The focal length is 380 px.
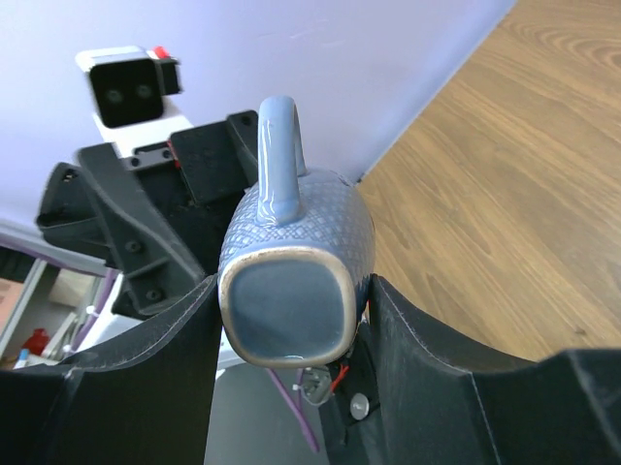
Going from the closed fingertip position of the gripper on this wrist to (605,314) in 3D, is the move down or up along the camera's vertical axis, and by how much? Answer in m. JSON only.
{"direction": "down", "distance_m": 0.043}

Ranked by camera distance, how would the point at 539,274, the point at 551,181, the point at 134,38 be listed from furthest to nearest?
1. the point at 134,38
2. the point at 551,181
3. the point at 539,274

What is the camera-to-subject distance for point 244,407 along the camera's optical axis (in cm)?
66.7

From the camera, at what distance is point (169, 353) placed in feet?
0.282

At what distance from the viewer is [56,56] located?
0.491 metres

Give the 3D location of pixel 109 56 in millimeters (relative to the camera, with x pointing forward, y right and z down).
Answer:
(227, -123, -107)

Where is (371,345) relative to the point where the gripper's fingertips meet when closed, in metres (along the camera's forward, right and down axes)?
(0.332, 0.079, 0.121)

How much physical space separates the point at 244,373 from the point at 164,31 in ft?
1.883

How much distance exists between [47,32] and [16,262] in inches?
91.67

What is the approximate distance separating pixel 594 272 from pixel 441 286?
15.1 cm

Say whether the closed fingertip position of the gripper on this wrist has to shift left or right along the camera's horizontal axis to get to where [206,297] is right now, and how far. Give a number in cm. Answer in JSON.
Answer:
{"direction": "left", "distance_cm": 2.7}

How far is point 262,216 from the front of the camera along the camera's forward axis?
0.401 feet

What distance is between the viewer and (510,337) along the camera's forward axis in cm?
34.9

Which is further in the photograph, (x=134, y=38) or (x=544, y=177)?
(x=134, y=38)

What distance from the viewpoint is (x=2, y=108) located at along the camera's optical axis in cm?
51.5

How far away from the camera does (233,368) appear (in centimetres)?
74.9

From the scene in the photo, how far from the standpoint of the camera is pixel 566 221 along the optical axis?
0.347m

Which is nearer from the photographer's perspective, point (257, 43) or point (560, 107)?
point (560, 107)

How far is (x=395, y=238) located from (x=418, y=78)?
0.271 m

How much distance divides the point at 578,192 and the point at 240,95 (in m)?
0.453

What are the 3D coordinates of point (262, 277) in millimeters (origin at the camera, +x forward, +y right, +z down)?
(113, -15, 13)

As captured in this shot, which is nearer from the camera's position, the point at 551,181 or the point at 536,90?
the point at 551,181

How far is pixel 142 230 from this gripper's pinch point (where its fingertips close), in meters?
0.090

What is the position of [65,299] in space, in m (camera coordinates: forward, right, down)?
(2.499, -1.643, 0.433)

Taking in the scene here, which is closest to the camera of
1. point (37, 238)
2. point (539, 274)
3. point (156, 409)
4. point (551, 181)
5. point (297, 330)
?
point (156, 409)

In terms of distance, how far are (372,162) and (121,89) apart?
507 millimetres

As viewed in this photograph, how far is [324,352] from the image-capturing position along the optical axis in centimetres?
12.2
